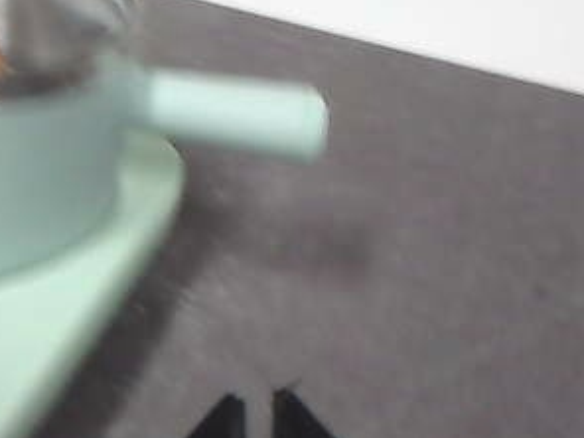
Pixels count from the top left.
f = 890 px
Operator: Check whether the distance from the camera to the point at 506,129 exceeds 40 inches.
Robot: No.
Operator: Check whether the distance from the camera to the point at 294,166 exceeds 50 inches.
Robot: No.
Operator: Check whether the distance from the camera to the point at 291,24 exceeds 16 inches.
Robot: Yes.
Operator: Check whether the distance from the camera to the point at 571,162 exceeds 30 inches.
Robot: No.
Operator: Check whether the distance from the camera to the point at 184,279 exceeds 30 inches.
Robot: No.
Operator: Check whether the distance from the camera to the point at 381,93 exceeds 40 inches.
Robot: No.
